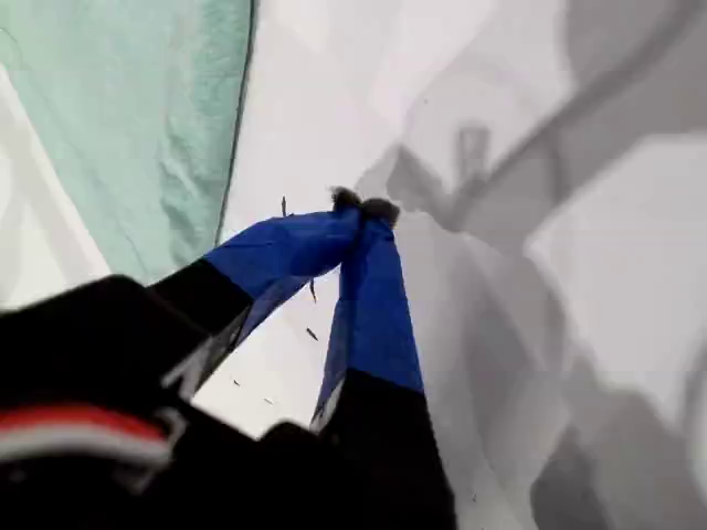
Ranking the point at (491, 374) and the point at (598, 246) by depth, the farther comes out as the point at (491, 374).
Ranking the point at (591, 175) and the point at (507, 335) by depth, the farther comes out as the point at (507, 335).
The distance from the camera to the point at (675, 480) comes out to 0.145 m.
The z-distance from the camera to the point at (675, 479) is 0.145 m.
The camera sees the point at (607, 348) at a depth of 0.149 m.
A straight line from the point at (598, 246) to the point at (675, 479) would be 0.065 m long.
